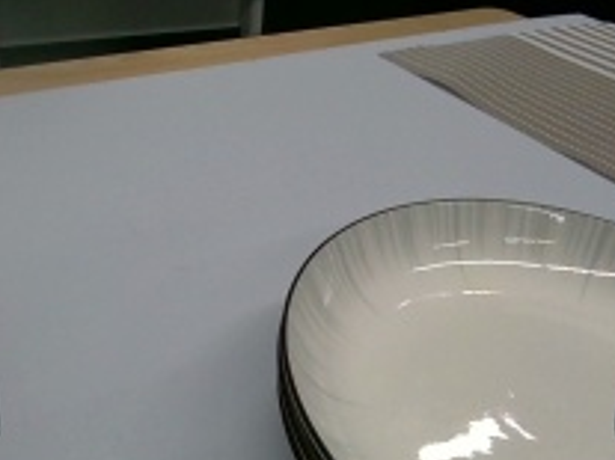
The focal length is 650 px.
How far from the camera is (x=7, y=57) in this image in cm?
160.3

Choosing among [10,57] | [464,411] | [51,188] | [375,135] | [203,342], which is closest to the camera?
[464,411]

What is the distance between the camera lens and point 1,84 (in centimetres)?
45.6

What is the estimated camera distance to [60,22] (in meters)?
1.635

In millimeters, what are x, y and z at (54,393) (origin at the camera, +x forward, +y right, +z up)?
(217, -90, -58)

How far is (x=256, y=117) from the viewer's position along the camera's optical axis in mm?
421

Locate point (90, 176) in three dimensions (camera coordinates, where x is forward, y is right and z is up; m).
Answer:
(0.339, -0.116, 0.029)

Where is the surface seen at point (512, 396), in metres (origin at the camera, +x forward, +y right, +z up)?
(0.236, 0.073, -0.060)

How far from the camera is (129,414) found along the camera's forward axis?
215 millimetres

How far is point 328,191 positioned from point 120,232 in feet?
0.380

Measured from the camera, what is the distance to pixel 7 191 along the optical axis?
318 millimetres

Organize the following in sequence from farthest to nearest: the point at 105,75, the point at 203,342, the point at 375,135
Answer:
the point at 105,75 > the point at 375,135 > the point at 203,342

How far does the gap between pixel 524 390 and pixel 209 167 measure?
0.669 feet

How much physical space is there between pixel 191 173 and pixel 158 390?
155 mm

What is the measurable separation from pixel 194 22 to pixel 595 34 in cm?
138.2

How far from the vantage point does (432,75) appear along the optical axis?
1.680 feet

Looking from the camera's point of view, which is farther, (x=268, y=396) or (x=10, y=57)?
(x=10, y=57)

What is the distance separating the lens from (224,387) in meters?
0.231

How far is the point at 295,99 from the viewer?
17.74 inches

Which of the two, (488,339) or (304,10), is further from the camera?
(304,10)

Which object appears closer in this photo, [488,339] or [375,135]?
[488,339]

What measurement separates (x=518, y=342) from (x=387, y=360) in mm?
57

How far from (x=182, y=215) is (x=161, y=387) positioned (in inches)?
4.45
